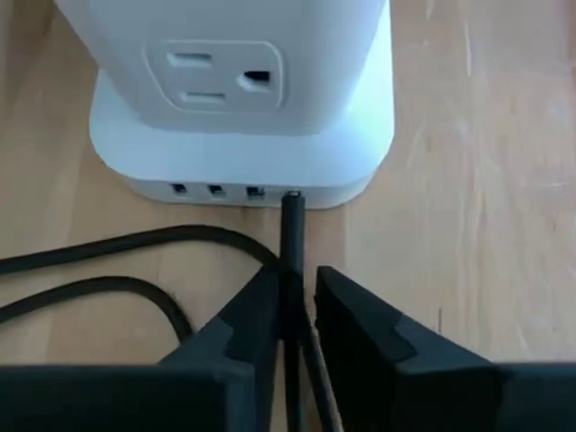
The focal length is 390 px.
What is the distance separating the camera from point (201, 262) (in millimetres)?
116

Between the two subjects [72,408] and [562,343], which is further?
[562,343]

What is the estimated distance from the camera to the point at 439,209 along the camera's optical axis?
4.82 inches

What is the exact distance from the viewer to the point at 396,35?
0.461ft

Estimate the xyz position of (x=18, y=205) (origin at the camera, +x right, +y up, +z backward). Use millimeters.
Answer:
(-88, 3, -120)

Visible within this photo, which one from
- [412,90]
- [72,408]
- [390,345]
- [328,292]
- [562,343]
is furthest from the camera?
[412,90]

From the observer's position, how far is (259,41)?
6.7 cm

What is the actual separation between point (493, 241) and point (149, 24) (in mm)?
109

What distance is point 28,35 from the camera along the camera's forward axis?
5.47 inches

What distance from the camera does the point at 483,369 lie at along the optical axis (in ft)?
0.134

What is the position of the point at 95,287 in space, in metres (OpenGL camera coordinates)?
(-0.057, -0.021, -0.111)

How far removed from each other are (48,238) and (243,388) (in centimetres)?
10.9

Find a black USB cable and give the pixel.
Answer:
(291,234)

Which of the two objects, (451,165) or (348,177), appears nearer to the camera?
(348,177)

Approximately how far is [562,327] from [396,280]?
0.047 m

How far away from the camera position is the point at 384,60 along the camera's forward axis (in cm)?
11.2

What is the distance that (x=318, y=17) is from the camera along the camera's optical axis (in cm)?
6.3

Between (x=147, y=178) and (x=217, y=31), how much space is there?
47mm
